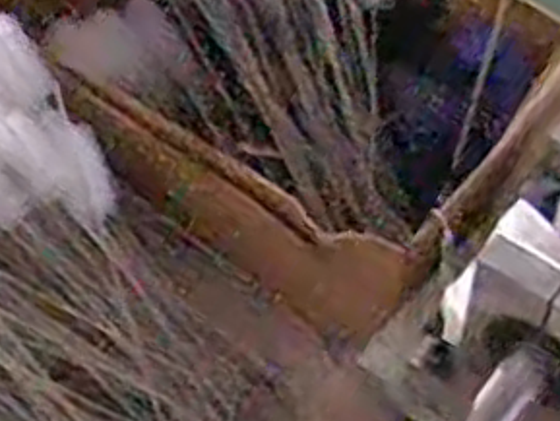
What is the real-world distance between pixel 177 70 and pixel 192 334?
0.538 ft

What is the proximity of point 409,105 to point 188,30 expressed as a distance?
0.410ft

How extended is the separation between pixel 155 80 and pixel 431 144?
14.9 centimetres

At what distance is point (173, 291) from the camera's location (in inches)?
21.77

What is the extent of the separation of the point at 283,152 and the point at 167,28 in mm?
93

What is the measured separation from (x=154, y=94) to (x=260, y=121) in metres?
0.06

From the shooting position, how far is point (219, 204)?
1.857 ft

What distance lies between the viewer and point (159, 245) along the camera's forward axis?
1.853 feet

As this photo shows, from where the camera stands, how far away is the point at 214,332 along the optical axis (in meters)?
0.55

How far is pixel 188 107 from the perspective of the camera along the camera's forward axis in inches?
25.45

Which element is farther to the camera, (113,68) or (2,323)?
(113,68)

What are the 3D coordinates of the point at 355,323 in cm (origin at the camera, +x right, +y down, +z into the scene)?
(3.4, 5.0, 54.6)

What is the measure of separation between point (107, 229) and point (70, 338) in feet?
0.17

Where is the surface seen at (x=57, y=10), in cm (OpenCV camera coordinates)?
(-11.7, -10.5, 65.4)

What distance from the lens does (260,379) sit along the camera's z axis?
55.5cm

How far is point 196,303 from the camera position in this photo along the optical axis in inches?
21.88

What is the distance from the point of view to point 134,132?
577 millimetres

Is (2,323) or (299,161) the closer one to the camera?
(2,323)

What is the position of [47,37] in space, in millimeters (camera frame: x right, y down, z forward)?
(-123, -91, 657)

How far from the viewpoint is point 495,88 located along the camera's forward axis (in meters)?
0.62
